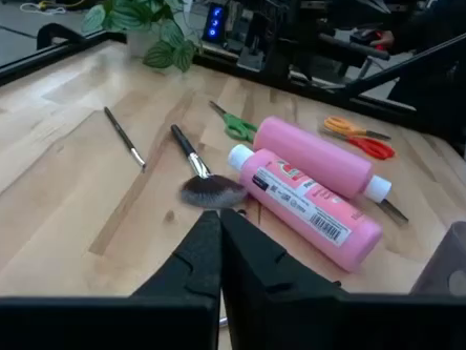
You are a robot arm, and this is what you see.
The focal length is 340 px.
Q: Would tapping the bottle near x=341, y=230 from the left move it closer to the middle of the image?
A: no
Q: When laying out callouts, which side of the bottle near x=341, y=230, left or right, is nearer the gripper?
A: left
